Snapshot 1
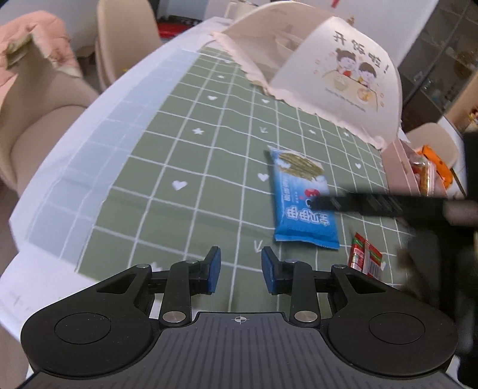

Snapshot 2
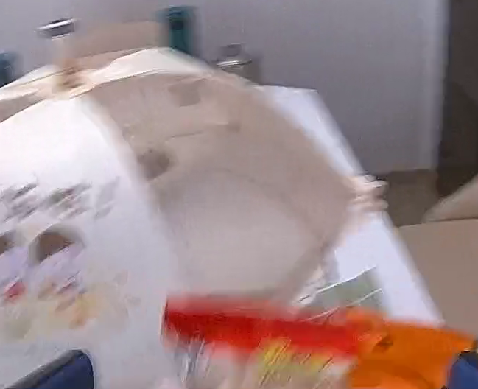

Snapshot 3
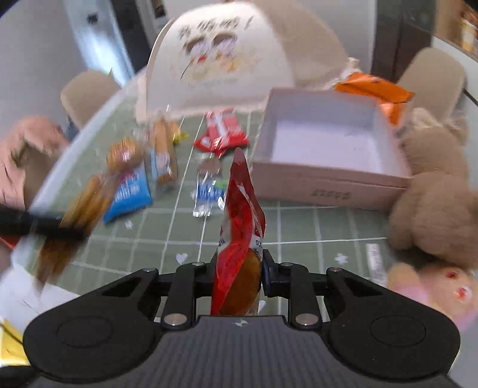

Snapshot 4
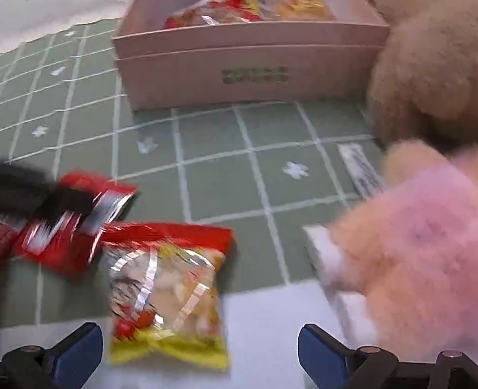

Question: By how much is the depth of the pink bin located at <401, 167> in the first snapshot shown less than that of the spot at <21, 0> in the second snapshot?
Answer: 143.4 cm.

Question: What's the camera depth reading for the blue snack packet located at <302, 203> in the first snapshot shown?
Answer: 25.4 cm.

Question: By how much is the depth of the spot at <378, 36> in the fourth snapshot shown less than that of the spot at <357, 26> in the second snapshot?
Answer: 170.7 cm.

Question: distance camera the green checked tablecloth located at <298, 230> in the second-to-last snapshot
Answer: 25.2 cm.

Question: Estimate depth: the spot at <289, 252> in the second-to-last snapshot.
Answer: 23.7 cm.

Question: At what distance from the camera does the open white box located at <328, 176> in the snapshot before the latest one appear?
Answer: 22.5 cm.

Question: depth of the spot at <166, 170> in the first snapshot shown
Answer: 24.3 cm.

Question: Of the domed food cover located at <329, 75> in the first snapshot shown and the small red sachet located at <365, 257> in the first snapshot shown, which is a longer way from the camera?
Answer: The domed food cover.

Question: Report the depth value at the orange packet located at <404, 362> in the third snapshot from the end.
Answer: 43.0 cm.

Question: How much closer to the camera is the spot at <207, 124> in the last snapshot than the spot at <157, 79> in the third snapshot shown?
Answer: 17.0 cm.

